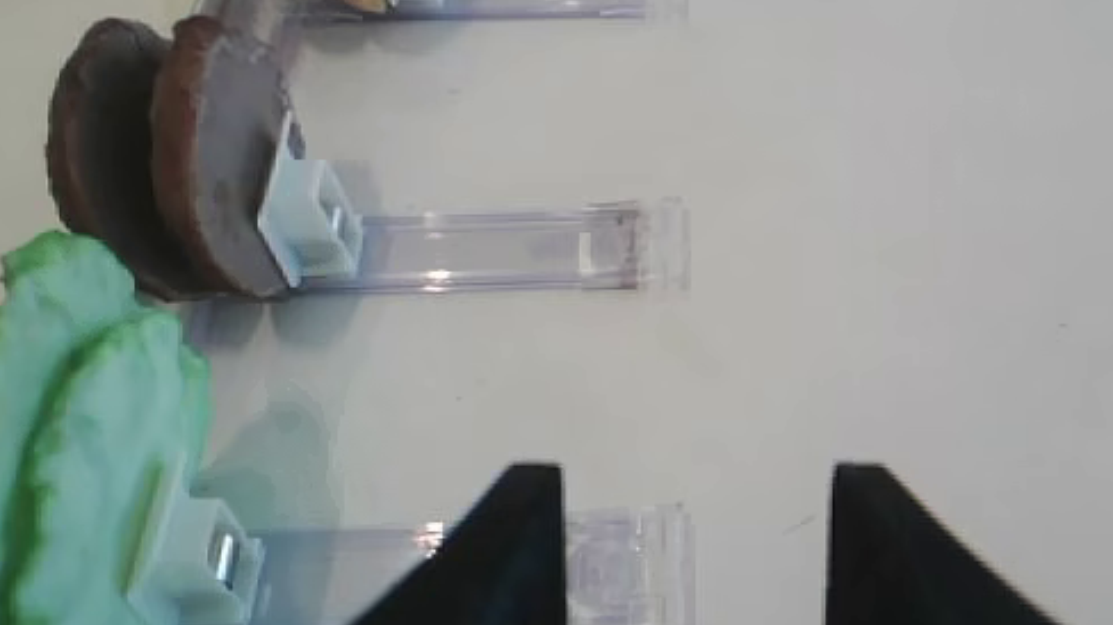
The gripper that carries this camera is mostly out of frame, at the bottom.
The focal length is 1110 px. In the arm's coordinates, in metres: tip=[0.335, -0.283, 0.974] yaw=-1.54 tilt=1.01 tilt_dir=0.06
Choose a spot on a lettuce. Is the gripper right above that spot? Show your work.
Lettuce: at (76, 480)
Spot straight below the gripper: below the picture
Offset right in the picture ≈ -0.143 m
Offset up in the picture ≈ 0.073 m
Picture right, in the arm's axes = (cos(yaw), sin(yaw)) = (cos(-1.54), sin(-1.54)) = (0.031, -1.000)
Picture up, in the arm's axes = (-sin(yaw), cos(yaw)) = (1.000, 0.031)
Move = offset right × picture right + offset up × picture up = -0.143 × (0.031, -1.000) + 0.073 × (1.000, 0.031) = (0.069, 0.145) m
Target = tip + move = (0.335, -0.283) + (0.069, 0.145) = (0.404, -0.138) m
Distance to move = √(0.069² + 0.145²) = 0.161 m
Lined up (within 0.02 m)? 0.161 ≥ 0.02, so no
